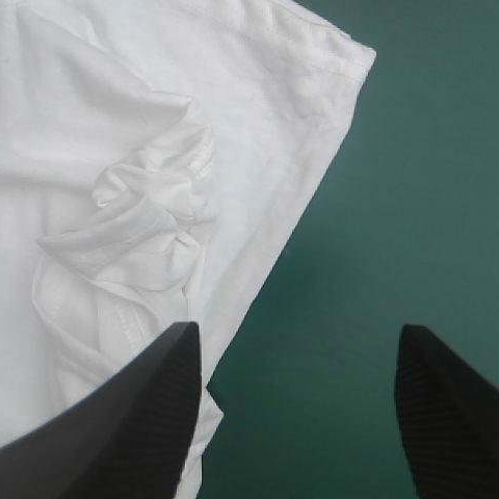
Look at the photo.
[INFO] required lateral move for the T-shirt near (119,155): Left.
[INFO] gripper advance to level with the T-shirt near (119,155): 0.13 m.
